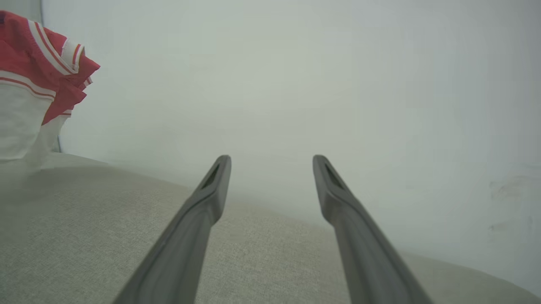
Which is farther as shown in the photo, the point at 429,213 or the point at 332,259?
the point at 429,213

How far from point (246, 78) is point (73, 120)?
0.718 m

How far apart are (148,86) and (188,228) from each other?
26.44 inches

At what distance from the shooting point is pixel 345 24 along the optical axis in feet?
1.434

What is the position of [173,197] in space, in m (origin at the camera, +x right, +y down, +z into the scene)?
(-0.183, 0.091, 0.387)

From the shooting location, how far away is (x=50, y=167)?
41.9 cm

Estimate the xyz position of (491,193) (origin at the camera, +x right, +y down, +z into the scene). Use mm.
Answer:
(489, 95, 425)

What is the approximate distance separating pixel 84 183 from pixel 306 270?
42.9cm

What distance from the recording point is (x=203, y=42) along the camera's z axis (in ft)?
1.744

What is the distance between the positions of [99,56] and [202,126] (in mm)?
432

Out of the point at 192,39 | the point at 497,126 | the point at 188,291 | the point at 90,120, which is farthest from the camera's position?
the point at 90,120

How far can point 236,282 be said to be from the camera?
23.1 centimetres

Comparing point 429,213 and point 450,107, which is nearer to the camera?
point 450,107

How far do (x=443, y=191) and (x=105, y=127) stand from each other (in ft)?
3.327

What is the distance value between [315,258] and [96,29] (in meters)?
0.879

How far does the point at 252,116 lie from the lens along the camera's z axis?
0.537m

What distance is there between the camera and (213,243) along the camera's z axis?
0.286 m

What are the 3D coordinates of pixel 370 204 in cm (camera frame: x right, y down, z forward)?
(25.0, 13.5, 50.3)

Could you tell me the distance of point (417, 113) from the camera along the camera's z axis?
0.435 metres

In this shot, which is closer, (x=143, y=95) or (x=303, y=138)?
(x=303, y=138)

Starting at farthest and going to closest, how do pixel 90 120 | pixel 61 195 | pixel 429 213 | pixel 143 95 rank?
pixel 90 120 → pixel 143 95 → pixel 429 213 → pixel 61 195

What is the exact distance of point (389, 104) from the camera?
44.6 cm

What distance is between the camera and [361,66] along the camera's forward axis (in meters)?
0.446
